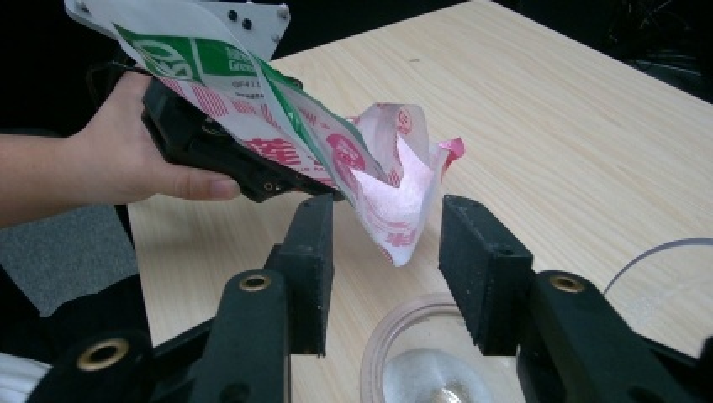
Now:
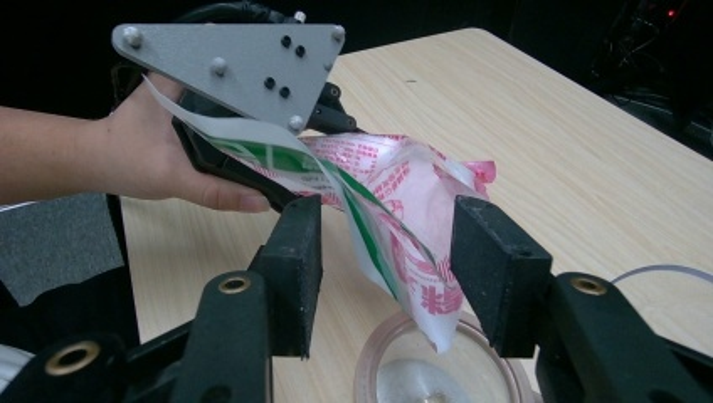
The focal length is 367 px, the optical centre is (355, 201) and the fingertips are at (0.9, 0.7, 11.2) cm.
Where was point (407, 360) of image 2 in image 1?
[420, 350]
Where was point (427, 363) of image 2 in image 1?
[442, 352]
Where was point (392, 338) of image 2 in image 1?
[400, 329]
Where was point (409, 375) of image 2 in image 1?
[423, 365]
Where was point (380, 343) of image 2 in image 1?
[387, 335]
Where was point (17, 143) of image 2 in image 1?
[0, 162]
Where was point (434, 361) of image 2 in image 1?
[449, 350]
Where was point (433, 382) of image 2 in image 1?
[449, 371]
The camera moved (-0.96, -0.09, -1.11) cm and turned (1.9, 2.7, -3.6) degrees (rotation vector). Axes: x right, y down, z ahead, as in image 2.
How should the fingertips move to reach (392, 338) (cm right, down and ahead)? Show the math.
In image 1: (400, 329)
Lens distortion: small
Corrected for the turn = (400, 329) rotated by (-1.9, -2.7, 3.6) degrees = (374, 344)
Disparity in x = 374 − 392 = -18 px
Pixels from centre = 374 − 355 = 19 px
Depth = (focal length × move right − pixels from centre × move ahead) / disparity = (367 × (-0.96) − 19 × (-1.11)) / (-18) = (-352.32 − (-21.09)) / (-18) = -331.23 / (-18) = 18.4 cm
Right of the camera = (x − centre x) × depth / focal length = (392 − 355) × 18.4 / 367 = 1.9 cm
Down from the camera = (y − centre y) × depth / focal length = (338 − 201) × 18.4 / 367 = 6.9 cm
From the fingertips = (right, down, depth) − fingertips = (1.9, 6.9, 18.4) − (0.9, 0.7, 11.2) = (1.0, 6.2, 7.2) cm
Between the fingers? no
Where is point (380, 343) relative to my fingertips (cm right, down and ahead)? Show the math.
In image 1: (387, 335)
Lens distortion: small
Corrected for the turn = (387, 335) rotated by (-1.9, -2.7, 3.6) degrees = (361, 350)
Disparity in x = 361 − 380 = -19 px
Pixels from centre = 361 − 355 = 6 px
Depth = (focal length × move right − pixels from centre × move ahead) / disparity = (367 × (-0.96) − 6 × (-1.11)) / (-19) = (-352.32 − (-6.66)) / (-19) = -345.66 / (-19) = 18.2 cm
Right of the camera = (x − centre x) × depth / focal length = (380 − 355) × 18.2 / 367 = 1.2 cm
Down from the camera = (y − centre y) × depth / focal length = (343 − 201) × 18.2 / 367 = 7.0 cm
From the fingertips = (right, down, depth) − fingertips = (1.2, 7.0, 18.2) − (0.9, 0.7, 11.2) = (0.3, 6.3, 7.0) cm
Between the fingers? no
